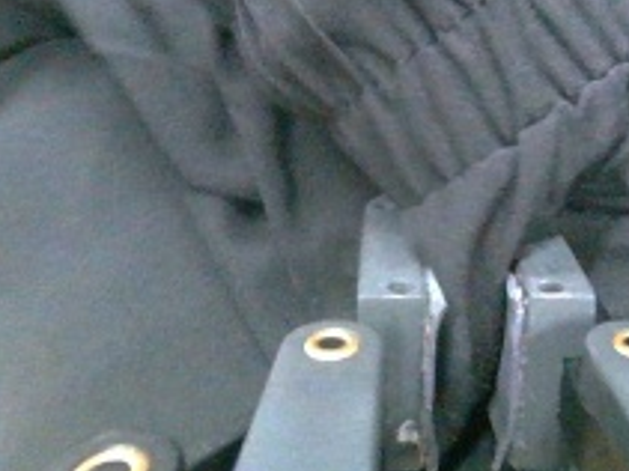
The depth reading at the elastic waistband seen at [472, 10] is 4 in.
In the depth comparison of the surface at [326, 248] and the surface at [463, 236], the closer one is the surface at [463, 236].
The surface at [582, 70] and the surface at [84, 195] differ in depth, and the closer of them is the surface at [582, 70].
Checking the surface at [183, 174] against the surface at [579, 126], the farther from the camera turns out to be the surface at [183, 174].
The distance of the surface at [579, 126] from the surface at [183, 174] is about 3 in.
